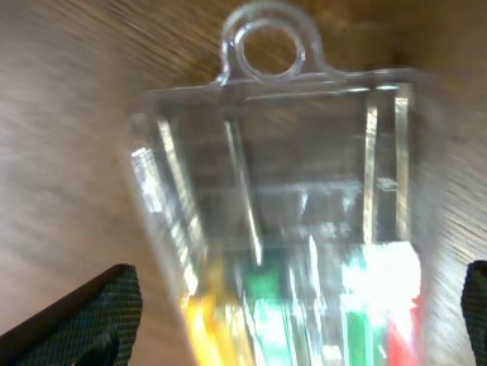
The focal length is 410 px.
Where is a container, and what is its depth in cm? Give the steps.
Position in the image: (285, 161)
Opposite edges: (134, 182), (440, 182)
Apparent size = 440 - 134 = 306 px
True size ≈ 8.7 cm
Distance = focal length · true size / apparent size = 410 · 8.7 / 306 = 11.7 cm
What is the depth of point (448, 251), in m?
0.124
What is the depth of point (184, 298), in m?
0.138
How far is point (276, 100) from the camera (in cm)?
10.5
